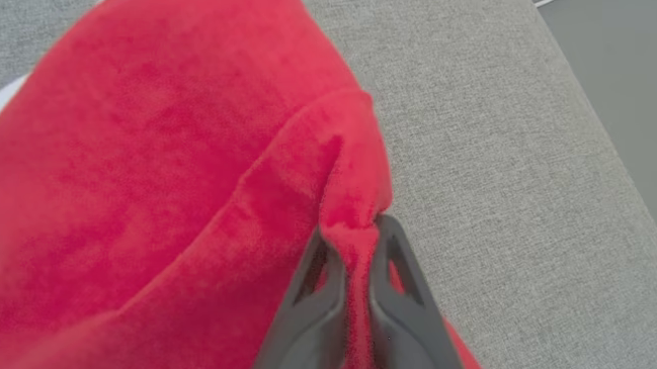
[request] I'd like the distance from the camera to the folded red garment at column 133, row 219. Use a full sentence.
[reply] The folded red garment at column 133, row 219 has a depth from the camera of 13.8 cm.
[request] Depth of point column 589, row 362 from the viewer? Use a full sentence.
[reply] In this image, the depth of point column 589, row 362 is roughly 21.5 cm.
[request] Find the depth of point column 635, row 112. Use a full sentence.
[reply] Relative to the camera, point column 635, row 112 sits at a depth of 68.4 cm.
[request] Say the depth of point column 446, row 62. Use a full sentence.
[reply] The camera is separated from point column 446, row 62 by 26.2 cm.
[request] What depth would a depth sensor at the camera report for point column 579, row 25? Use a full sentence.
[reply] The distance between the lens and point column 579, row 25 is 73.5 cm.
